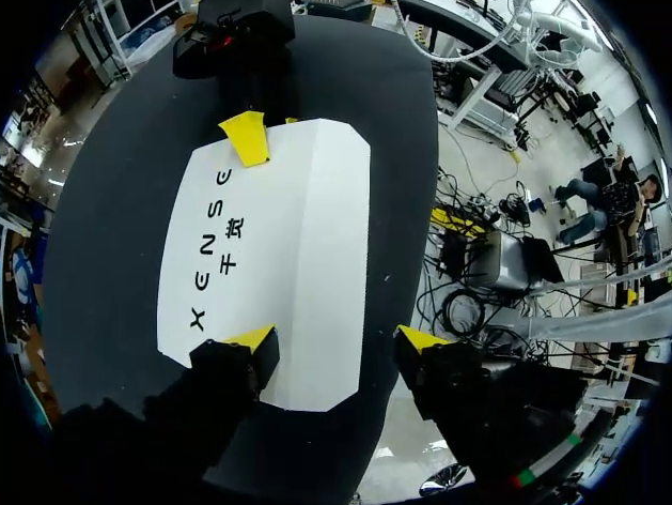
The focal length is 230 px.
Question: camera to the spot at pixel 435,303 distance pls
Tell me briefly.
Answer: About 35.0 in from the camera.

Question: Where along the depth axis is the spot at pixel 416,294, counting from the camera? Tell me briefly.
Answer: 8.6 in or so.

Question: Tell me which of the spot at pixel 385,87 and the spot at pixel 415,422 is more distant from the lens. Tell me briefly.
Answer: I'd go with the spot at pixel 415,422.

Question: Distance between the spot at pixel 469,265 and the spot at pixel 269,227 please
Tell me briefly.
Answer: Straight line: 39.7 in.

